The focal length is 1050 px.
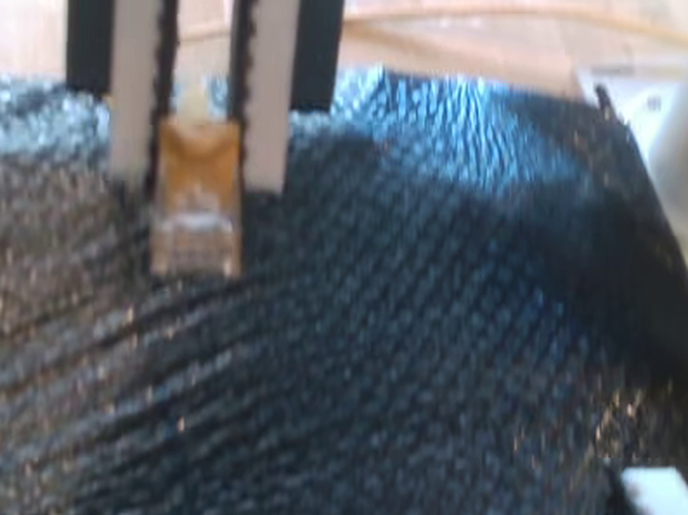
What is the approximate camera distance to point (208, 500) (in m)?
0.396

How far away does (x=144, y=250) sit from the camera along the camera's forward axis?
0.441m

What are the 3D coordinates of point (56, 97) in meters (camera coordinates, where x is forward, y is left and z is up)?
(0.474, 0.130, 0.072)

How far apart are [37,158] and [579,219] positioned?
0.247 m

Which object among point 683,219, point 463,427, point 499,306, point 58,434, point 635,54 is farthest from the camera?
point 635,54

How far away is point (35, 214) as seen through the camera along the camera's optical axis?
17.25 inches

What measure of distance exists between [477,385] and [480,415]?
13mm

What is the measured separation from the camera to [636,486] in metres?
0.125

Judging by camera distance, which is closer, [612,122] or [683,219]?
[612,122]

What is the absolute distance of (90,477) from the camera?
0.392 metres

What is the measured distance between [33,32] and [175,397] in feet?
0.957

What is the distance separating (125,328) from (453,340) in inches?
5.35

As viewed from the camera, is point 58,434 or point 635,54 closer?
point 58,434

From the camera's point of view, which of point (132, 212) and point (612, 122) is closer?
point (132, 212)

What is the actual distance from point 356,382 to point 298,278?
0.051 m

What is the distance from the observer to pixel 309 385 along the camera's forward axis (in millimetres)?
425

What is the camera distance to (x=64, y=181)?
17.64 inches

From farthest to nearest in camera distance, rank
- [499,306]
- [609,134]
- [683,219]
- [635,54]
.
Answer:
[635,54] → [683,219] → [609,134] → [499,306]

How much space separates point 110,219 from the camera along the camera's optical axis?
0.444m

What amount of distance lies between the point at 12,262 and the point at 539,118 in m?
0.264

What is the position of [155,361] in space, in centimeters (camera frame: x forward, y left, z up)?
(41.8, 7.5, -4.1)

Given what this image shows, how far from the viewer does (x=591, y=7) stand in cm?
70.1

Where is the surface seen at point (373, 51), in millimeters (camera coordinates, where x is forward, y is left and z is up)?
(642, -18, 126)
